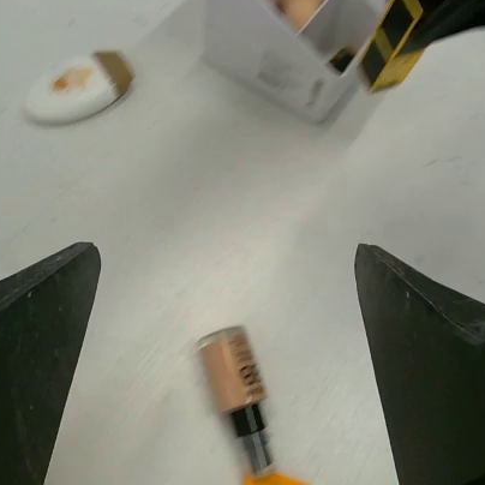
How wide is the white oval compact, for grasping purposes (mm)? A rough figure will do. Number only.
54
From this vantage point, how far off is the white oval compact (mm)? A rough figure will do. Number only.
420
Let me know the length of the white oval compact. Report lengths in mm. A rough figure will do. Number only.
99
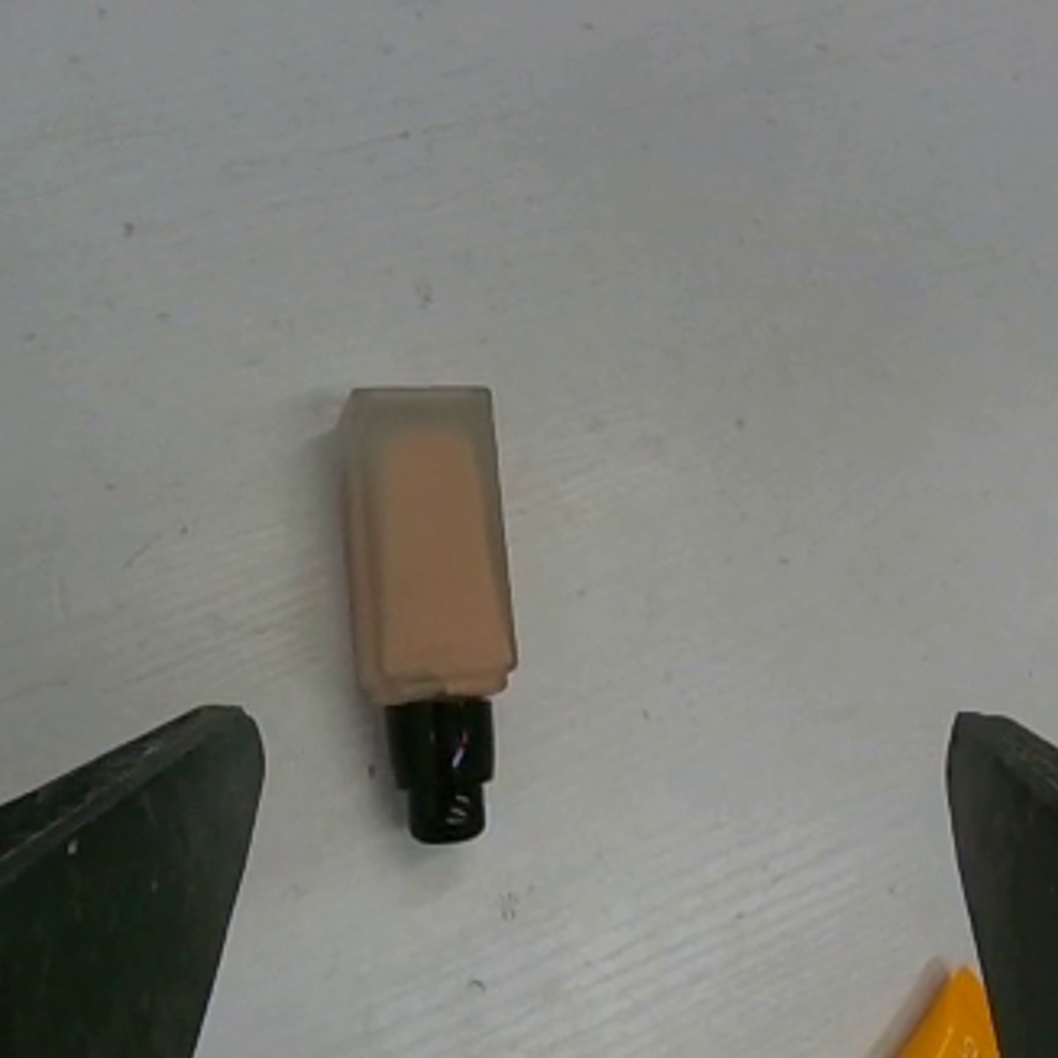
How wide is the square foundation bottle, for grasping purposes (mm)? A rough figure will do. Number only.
34
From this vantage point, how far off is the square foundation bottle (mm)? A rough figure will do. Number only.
276
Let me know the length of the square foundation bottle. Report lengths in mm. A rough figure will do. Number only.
100
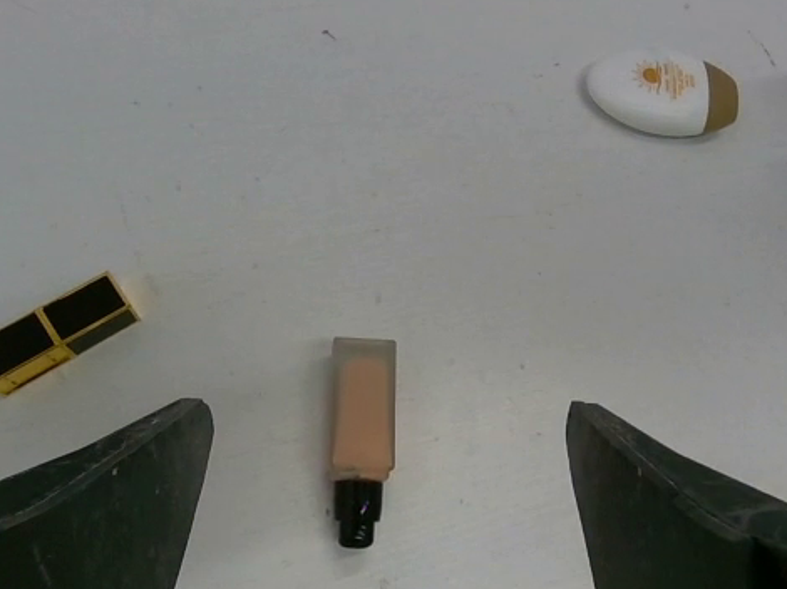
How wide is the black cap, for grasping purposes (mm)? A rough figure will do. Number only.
21
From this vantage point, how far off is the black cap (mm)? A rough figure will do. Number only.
311
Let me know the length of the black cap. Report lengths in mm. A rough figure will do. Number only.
31
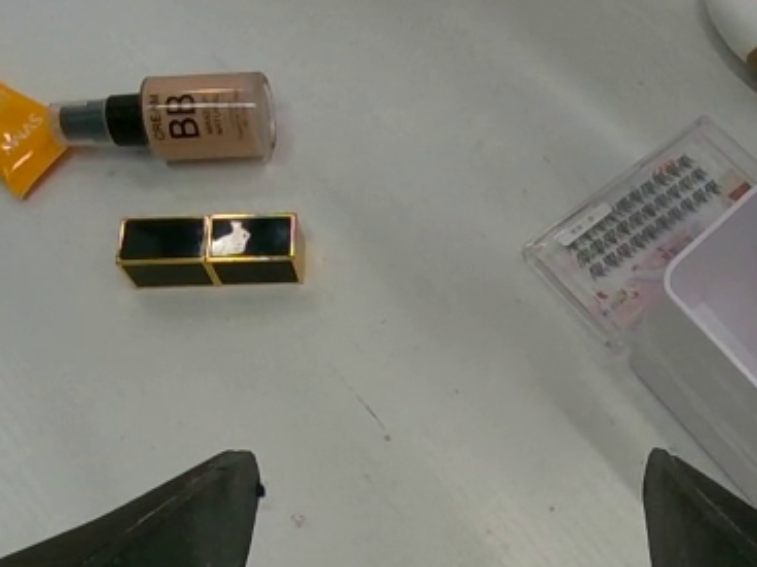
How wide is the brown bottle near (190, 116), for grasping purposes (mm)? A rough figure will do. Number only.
34
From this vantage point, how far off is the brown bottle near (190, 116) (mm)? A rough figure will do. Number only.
350
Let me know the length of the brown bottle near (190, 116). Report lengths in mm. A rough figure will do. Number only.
100
